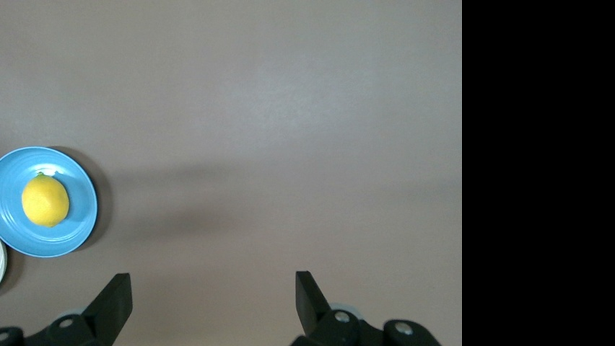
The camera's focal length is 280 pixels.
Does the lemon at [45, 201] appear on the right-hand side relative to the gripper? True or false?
False.
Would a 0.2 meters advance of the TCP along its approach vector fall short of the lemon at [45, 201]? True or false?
True.
